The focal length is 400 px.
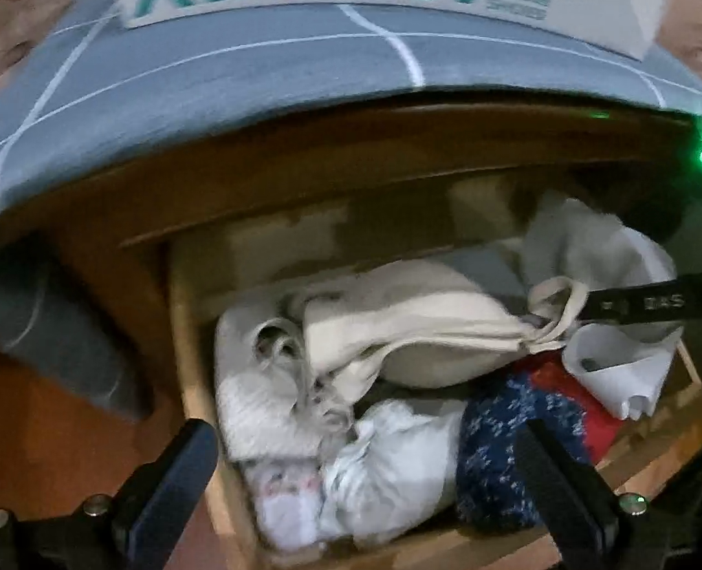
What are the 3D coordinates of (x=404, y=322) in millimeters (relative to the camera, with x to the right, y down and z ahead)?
(30, 21, 221)

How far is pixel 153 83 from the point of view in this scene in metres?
0.139

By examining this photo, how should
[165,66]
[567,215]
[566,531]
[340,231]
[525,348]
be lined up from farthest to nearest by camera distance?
[340,231] → [567,215] → [525,348] → [165,66] → [566,531]

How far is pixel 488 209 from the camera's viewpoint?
0.420 metres

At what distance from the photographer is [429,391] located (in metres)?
0.261

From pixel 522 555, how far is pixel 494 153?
216mm

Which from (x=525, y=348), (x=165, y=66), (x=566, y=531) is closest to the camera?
(x=566, y=531)

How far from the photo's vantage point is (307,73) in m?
0.136

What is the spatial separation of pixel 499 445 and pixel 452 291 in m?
0.098

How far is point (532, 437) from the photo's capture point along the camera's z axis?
93mm

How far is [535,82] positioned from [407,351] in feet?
0.517

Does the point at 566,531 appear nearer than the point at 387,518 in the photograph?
Yes

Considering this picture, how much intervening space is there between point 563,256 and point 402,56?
199mm

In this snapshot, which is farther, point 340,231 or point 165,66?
point 340,231

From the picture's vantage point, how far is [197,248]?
1.184ft

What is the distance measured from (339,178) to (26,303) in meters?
0.178

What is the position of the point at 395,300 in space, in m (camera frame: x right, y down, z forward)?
(0.026, 0.009, 0.233)

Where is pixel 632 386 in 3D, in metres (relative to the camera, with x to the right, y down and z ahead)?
(0.165, 0.058, 0.186)

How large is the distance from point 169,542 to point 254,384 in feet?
0.513

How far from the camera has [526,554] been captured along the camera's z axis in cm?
14.7

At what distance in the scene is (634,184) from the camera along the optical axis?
0.301 meters

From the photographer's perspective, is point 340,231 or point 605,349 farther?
point 340,231

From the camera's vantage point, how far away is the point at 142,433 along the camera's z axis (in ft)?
1.636
